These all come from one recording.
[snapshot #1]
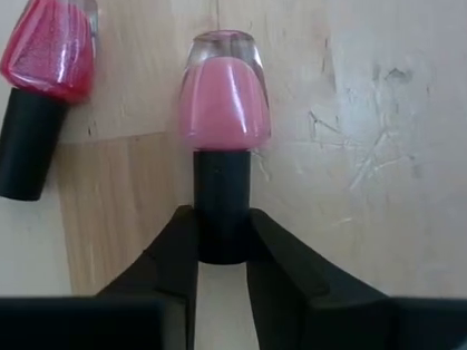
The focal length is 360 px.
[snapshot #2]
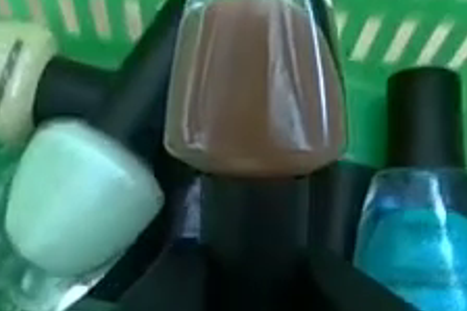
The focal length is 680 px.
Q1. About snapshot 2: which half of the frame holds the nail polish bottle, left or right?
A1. right

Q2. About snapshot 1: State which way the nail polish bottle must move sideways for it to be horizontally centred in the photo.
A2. right

